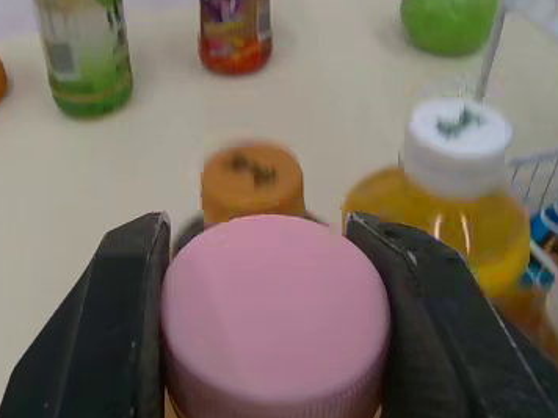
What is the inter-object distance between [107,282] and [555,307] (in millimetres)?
123

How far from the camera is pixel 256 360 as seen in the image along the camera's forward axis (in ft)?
0.242

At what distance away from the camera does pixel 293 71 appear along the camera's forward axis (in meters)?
0.509

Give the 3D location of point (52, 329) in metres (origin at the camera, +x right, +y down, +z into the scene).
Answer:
(-0.026, 0.014, 0.069)

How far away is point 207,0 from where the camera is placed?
45.6 cm

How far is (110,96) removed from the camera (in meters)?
0.450

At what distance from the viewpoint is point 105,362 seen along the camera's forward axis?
0.203 ft

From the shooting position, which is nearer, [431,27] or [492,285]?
[492,285]

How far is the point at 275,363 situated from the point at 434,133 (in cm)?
13.1

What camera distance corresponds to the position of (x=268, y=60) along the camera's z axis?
20.50 inches

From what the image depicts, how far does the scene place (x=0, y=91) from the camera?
1.541ft

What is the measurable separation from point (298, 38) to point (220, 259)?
0.489 m

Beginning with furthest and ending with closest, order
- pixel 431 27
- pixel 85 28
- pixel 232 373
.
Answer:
pixel 431 27 → pixel 85 28 → pixel 232 373

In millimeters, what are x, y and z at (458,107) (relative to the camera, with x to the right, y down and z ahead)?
(55, -32, 197)

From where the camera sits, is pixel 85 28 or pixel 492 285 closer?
pixel 492 285

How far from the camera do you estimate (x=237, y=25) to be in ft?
1.540

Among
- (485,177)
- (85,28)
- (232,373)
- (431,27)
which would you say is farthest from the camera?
(431,27)

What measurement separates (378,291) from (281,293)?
0.041 feet

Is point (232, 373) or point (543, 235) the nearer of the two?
point (232, 373)

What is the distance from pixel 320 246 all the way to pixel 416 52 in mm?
477

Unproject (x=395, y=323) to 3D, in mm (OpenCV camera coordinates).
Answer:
(14, 14, 81)

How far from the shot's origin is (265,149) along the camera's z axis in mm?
183

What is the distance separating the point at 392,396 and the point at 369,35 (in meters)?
0.507
